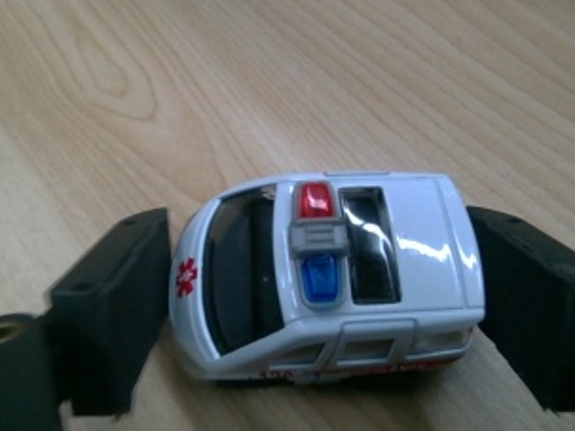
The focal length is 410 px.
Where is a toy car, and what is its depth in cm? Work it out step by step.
Position in the image: (323, 274)
Endpoints: (172, 282), (481, 274)
Span in pixels = sqrt((481 - 172)**2 + (282 - 274)**2) = 309 px
Real span ~ 5.8 cm
Distance from the camera = focal length * real span / span in pixels = 410 * 5.8 / 309 = 7.7 cm
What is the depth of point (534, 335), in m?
0.07
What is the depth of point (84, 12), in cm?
14.4
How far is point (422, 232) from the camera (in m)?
0.08
